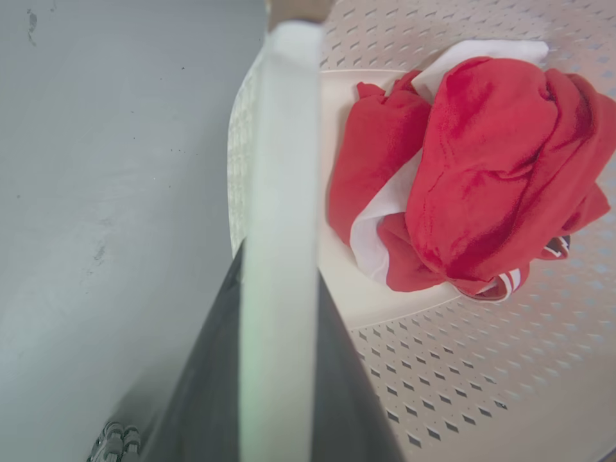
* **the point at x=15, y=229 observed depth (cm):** 35
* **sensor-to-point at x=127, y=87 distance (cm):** 38
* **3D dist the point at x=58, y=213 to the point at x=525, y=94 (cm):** 48
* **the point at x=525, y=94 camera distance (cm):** 20
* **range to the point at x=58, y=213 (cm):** 37
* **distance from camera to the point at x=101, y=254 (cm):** 38
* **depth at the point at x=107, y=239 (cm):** 38
